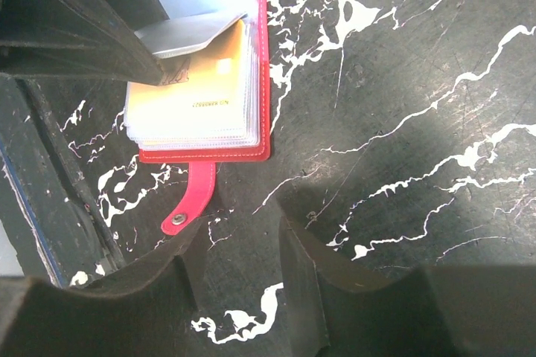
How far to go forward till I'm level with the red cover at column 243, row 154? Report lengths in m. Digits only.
0.058
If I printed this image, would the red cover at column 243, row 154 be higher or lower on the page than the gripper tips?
higher
